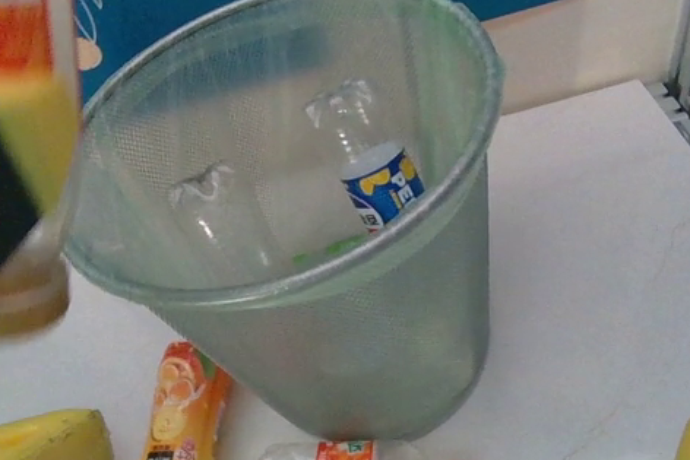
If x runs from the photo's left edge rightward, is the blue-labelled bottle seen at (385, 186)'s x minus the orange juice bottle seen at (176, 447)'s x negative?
no
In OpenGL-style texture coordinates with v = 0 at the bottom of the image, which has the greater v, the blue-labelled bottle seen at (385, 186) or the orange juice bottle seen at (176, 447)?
the blue-labelled bottle
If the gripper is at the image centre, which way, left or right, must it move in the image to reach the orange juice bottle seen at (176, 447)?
left
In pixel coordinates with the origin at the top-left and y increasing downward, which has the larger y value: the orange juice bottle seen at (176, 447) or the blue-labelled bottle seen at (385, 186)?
the orange juice bottle
